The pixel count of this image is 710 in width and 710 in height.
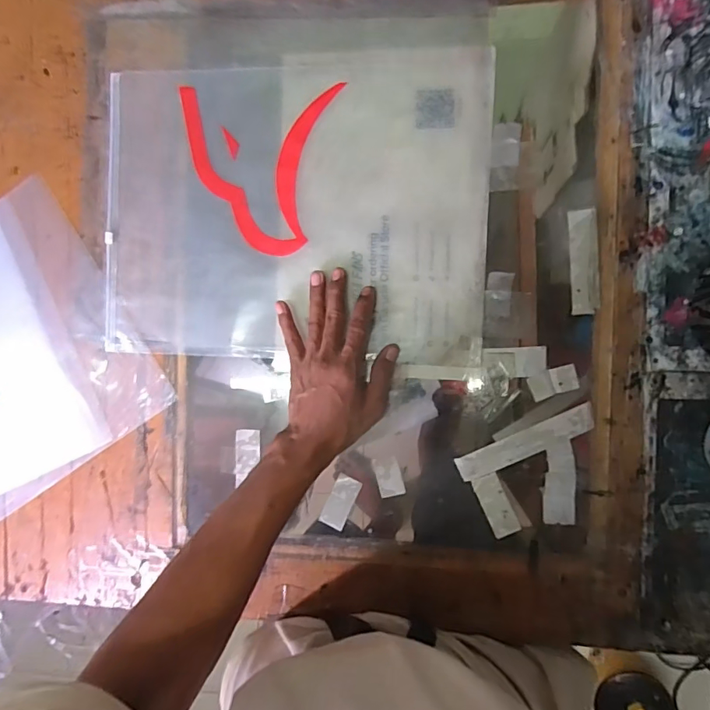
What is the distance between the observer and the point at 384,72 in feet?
1.533

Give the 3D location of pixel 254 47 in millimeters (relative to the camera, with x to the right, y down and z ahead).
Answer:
(-104, -317, 488)

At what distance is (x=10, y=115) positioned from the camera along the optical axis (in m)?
0.524

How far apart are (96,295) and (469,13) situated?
479mm

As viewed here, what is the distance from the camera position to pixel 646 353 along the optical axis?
448 millimetres

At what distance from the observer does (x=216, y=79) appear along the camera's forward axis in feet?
1.613

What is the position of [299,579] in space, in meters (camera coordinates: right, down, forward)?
(-0.059, 0.239, 0.503)

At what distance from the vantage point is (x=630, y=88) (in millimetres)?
437

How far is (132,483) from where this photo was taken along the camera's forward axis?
52.2cm

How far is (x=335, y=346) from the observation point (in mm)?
457

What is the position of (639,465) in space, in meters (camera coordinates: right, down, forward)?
(0.272, 0.105, 0.452)

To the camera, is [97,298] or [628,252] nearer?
[628,252]

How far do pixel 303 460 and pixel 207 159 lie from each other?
0.327 meters

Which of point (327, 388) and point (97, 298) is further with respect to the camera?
point (97, 298)

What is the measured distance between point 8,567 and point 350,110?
2.064ft

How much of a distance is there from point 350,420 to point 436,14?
0.402 m

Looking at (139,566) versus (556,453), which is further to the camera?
(139,566)

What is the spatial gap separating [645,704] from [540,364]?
42.86 inches

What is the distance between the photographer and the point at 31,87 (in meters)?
0.520

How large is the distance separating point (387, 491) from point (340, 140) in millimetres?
362

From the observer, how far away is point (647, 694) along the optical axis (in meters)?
1.068
